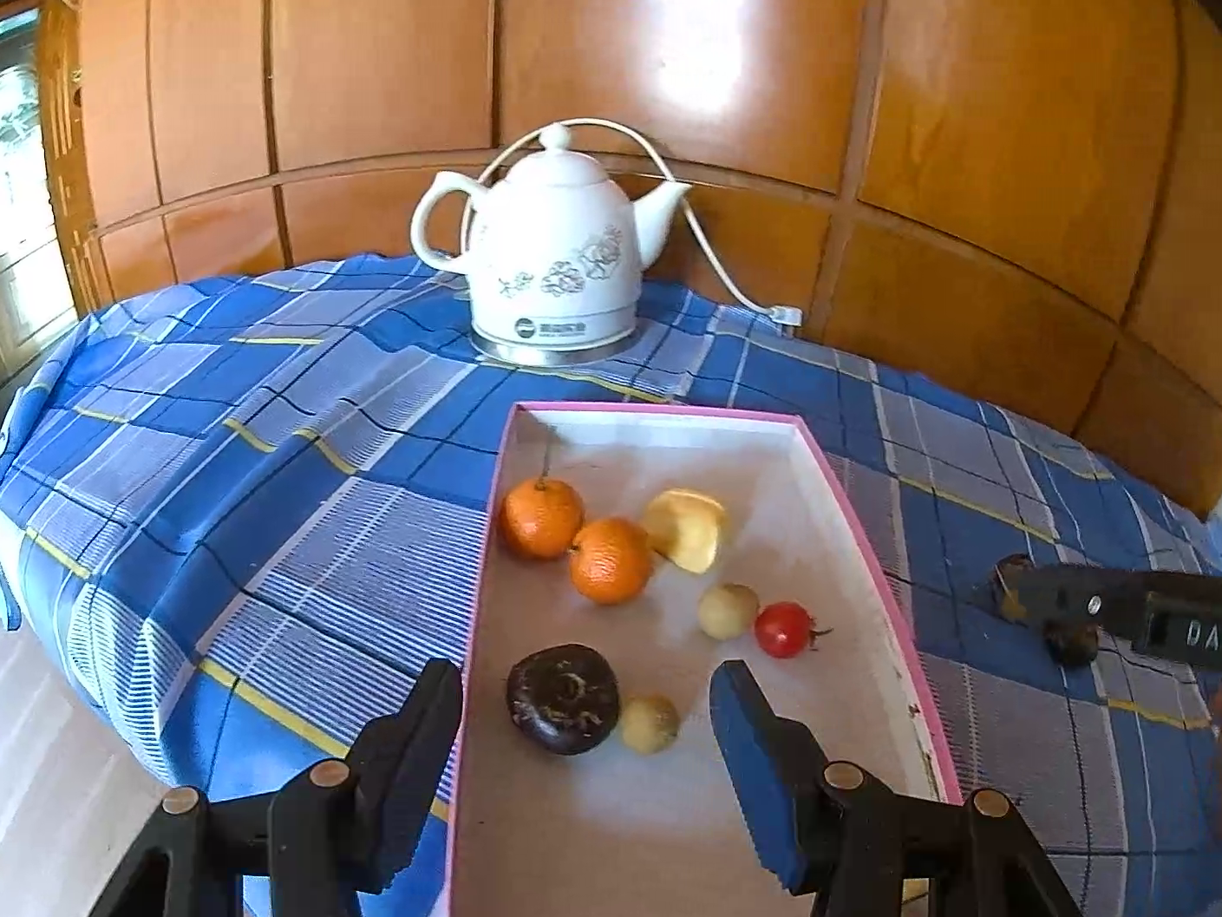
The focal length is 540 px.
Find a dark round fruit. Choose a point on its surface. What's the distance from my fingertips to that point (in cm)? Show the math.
Where the fingertips would meet: pixel (583, 668), depth ≈ 13.1 cm
Dark round fruit: pixel (562, 697), depth ≈ 18.9 cm
Forward = object depth - fingertip depth = 18.9 - 13.1 = 5.8 cm
Right of the fingertips ≈ -0.8 cm
Down from the fingertips ≈ 2.7 cm
Distance = sqrt(forward^2 + right^2 + down^2) = sqrt(5.8^2 + (-0.8)^2 + 2.7^2) = 6.4 cm
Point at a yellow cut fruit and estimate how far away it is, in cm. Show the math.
Position in the image: (689, 528)
Opposite edges: (667, 560), (700, 494)
Size in the image = sqrt((700 - 667)^2 + (560 - 494)^2) = 74 px
Physical size ≈ 3.7 cm
Distance = focal length * physical size / size in the image = 540 * 3.7 / 74 = 27.0 cm
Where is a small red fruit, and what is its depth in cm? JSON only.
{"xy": [782, 629], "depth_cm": 21.8}
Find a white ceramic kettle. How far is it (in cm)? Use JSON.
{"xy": [557, 253], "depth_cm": 36.5}
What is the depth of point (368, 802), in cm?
6.9
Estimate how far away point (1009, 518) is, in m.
0.330
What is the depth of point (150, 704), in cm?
18.9
